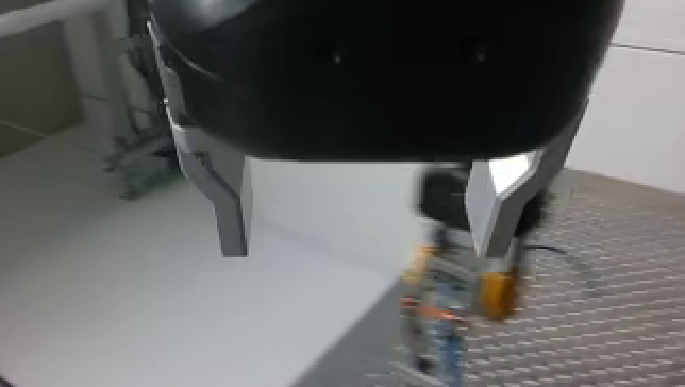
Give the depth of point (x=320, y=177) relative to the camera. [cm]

approx. 176.6cm

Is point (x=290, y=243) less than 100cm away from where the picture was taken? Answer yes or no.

no

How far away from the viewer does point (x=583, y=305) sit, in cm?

approx. 60.4cm

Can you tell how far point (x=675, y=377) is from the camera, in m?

approx. 0.526m

